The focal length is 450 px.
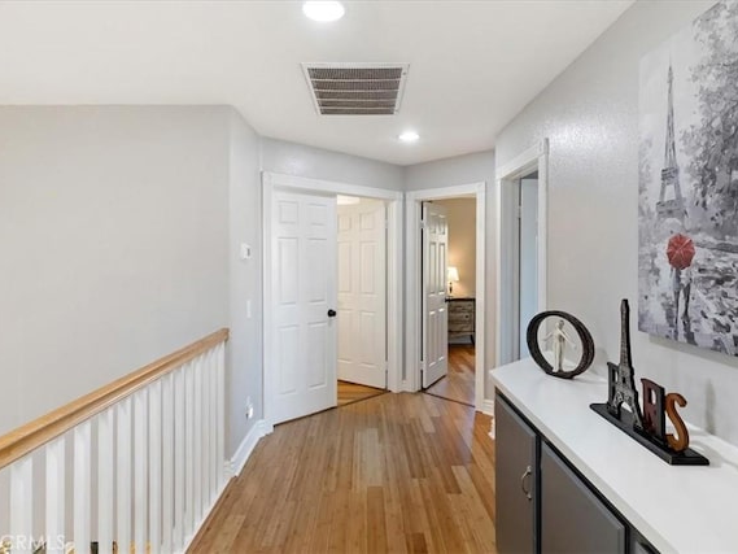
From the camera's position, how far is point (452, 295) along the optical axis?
756 centimetres

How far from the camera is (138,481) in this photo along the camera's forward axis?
179 centimetres

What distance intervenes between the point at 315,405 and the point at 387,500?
5.43 ft

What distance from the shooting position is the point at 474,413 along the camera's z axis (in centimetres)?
412

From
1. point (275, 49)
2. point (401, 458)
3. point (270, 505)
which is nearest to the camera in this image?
point (275, 49)

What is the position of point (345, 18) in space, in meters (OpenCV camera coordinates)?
(-0.10, -1.10, 1.91)

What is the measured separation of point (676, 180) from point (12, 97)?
357 cm

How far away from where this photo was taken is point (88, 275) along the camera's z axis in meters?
2.91

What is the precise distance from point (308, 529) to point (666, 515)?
1.90 meters

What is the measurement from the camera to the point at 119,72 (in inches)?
95.5

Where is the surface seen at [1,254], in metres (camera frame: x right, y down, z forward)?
(-2.37, -0.14, 2.90)

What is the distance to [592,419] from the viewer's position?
4.81 feet

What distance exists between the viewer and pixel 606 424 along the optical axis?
1.42 m

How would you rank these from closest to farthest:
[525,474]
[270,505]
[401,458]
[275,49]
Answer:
[525,474], [275,49], [270,505], [401,458]

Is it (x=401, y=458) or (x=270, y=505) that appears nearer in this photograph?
(x=270, y=505)

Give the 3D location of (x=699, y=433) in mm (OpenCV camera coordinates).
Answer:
(972, 461, 1324)

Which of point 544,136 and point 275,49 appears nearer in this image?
point 275,49

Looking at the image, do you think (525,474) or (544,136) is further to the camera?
(544,136)

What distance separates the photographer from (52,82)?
2.56 meters

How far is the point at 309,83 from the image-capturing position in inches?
101

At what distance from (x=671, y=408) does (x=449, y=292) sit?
639 cm

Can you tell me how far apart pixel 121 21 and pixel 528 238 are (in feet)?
9.94

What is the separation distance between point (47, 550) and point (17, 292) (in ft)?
7.53
